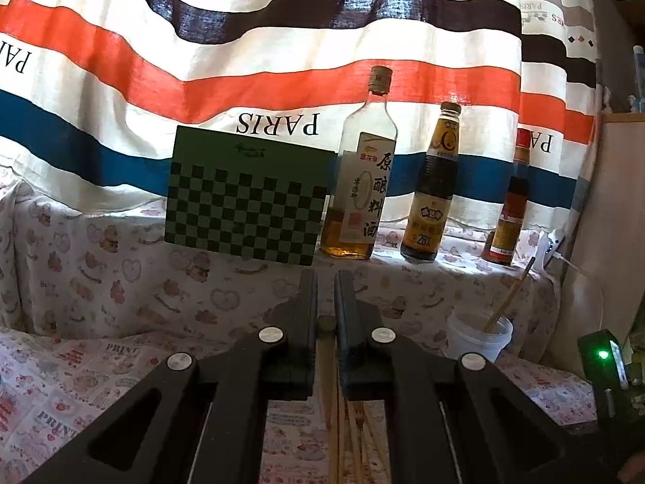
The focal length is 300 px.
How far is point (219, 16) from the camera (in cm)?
36.2
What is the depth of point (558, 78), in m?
0.384
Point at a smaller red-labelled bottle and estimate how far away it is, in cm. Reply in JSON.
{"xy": [508, 212], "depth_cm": 45.0}
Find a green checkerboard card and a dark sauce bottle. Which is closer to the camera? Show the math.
Green checkerboard card: at (246, 203), depth ~ 30.5 cm
Dark sauce bottle: at (434, 188), depth ~ 40.7 cm
Comparison: 30.5 < 40.7
Answer: green checkerboard card
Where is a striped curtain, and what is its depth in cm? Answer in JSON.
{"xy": [228, 24], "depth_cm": 36.3}
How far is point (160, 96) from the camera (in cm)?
33.8
